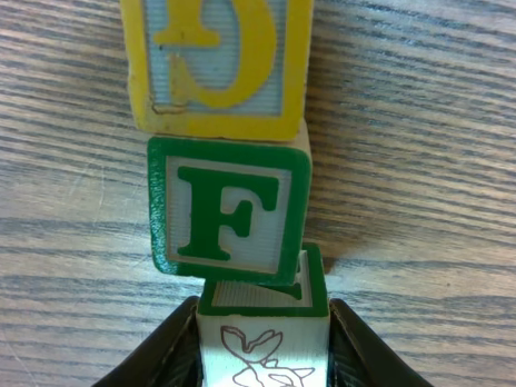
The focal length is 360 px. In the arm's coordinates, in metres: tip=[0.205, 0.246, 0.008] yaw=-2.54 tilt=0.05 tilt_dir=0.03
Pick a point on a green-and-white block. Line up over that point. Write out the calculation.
Green-and-white block: pixel (265, 341)
Spot straight below the gripper: (263, 317)
Gap right in the picture ≈ 0.000 m
Gap up in the picture ≈ 0.006 m (measured parallel to the ground, though from here the point appears below the landing spot)
Picture right, in the arm's axes = (cos(yaw), sin(yaw)) = (cos(-2.54), sin(-2.54)) = (-0.824, -0.566)
Picture up, in the arm's axes = (-sin(yaw), cos(yaw)) = (0.566, -0.824)
Move = gap right × picture right + gap up × picture up = 0.000 × (-0.824, -0.566) + 0.006 × (0.566, -0.824) = (0.003, -0.005) m
New position = tip + move = (0.205, 0.246) + (0.003, -0.005) = (0.208, 0.241) m
Length of the move = √(0.003² + (-0.005)²) = 0.006 m
Lined up before the move (within 0.02 m)? 0.006 < 0.02, so yes
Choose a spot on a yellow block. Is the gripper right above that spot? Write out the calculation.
Yellow block: pixel (217, 58)
Spot straight below the gripper: (263, 317)
Gap right in the picture ≈ -0.007 m
Gap up in the picture ≈ 0.066 m
Picture right, in the arm's axes = (cos(yaw), sin(yaw)) = (cos(-2.54), sin(-2.54)) = (-0.824, -0.566)
Picture up, in the arm's axes = (-sin(yaw), cos(yaw)) = (0.566, -0.824)
Move = gap right × picture right + gap up × picture up = -0.007 × (-0.824, -0.566) + 0.066 × (0.566, -0.824) = (0.043, -0.050) m
New position = tip + move = (0.205, 0.246) + (0.043, -0.050) = (0.248, 0.196) m
Length of the move = √(0.043² + (-0.050)²) = 0.066 m
Lined up (within 0.02 m)? 0.066 ≥ 0.02, so no
